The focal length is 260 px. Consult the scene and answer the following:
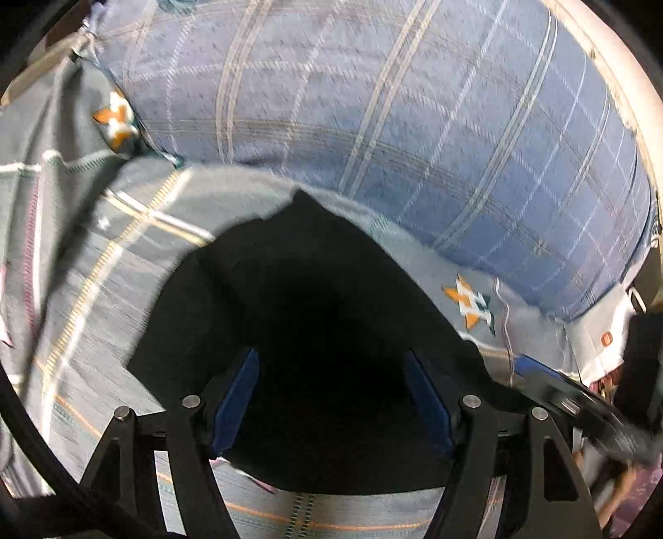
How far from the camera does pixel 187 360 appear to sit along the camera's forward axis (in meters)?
0.151

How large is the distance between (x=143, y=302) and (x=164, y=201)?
113mm

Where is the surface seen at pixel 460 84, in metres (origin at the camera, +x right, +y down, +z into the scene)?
(0.135, -0.207, 0.177)

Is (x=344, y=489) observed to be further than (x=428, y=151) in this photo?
No

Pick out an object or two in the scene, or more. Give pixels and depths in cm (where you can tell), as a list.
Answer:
- blue plaid sheet [414,124]: 21.6 cm
- black pants [314,299]
- grey blanket [103,290]

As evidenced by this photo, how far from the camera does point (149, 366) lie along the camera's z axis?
5.63 inches

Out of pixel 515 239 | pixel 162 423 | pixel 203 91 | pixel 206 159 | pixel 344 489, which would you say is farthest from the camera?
pixel 515 239

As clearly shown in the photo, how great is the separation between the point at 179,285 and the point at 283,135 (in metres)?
0.181

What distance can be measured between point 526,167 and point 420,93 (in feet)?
0.535

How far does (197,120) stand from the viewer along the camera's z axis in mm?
216

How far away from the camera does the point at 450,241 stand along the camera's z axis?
1.052ft

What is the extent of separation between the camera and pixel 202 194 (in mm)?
231

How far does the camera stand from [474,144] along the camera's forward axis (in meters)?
0.219

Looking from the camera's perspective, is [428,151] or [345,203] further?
[345,203]

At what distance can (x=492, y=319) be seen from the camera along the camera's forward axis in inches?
11.55

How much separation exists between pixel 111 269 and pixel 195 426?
0.642ft

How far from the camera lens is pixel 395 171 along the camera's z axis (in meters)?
0.256

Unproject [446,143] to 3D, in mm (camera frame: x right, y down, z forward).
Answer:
(126, -152, 225)
